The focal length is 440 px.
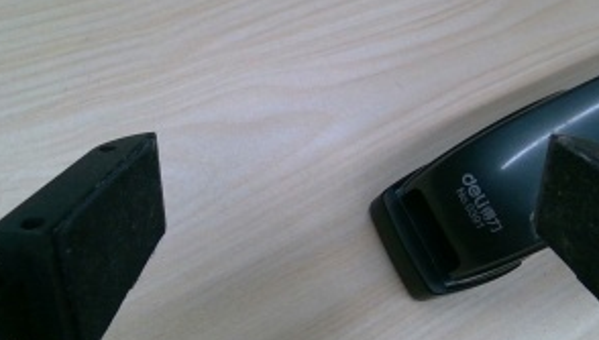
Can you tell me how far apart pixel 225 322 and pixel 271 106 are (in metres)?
0.09

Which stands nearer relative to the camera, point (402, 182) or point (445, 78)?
point (402, 182)

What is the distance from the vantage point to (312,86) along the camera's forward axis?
0.682 feet

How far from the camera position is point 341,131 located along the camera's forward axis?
20.0 centimetres

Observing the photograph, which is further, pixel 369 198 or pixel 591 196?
pixel 369 198

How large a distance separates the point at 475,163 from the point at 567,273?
0.274ft

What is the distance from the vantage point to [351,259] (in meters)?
0.18

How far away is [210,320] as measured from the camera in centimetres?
16.5

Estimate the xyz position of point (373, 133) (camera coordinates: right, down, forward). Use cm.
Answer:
(3.4, -1.7, 20.2)

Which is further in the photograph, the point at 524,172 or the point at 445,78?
the point at 445,78

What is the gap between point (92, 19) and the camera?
20.8 centimetres

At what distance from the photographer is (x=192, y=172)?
0.19 m

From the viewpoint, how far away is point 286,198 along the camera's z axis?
0.19 m

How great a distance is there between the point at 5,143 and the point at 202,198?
3.21 inches

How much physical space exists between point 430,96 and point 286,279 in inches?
4.41

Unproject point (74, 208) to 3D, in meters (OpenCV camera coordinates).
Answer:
(-0.035, 0.006, 0.070)

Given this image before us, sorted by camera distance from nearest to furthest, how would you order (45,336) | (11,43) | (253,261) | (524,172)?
(45,336)
(524,172)
(253,261)
(11,43)

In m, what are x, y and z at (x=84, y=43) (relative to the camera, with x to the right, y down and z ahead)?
(-0.097, -0.057, 0.202)

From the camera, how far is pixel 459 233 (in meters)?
0.15

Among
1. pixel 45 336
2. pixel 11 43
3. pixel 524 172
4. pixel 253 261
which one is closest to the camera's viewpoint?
pixel 45 336

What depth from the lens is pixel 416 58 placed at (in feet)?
0.72

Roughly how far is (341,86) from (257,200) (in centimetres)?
6.9

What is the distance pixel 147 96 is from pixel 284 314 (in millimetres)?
109
